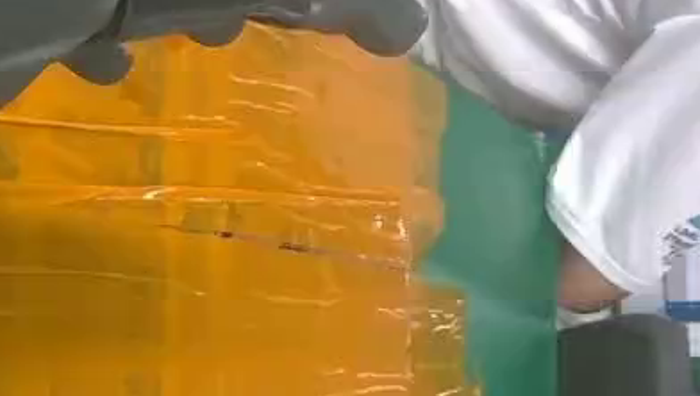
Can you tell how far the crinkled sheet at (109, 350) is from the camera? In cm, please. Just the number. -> 27.5
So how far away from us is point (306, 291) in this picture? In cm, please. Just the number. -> 40.0
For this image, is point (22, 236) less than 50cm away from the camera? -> yes
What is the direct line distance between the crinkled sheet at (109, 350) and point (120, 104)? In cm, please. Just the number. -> 9.6
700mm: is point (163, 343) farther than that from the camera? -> no
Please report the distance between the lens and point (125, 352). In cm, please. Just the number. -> 28.3
